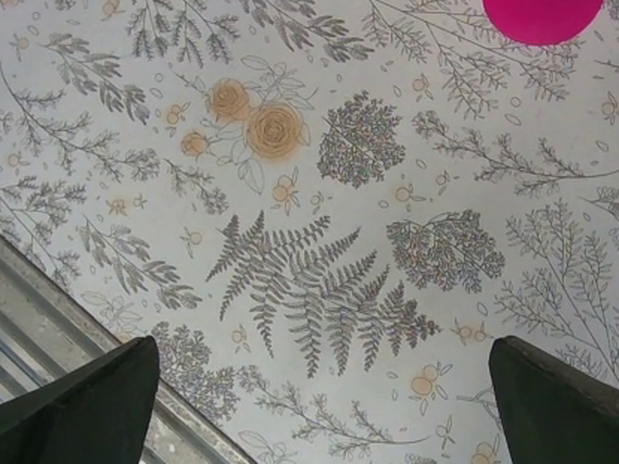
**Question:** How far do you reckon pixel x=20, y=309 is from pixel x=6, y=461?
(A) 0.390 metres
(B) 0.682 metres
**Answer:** A

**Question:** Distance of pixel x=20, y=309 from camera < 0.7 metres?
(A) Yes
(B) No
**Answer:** A

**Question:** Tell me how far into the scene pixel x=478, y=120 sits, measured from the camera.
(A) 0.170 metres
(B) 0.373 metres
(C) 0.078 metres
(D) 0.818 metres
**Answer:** B

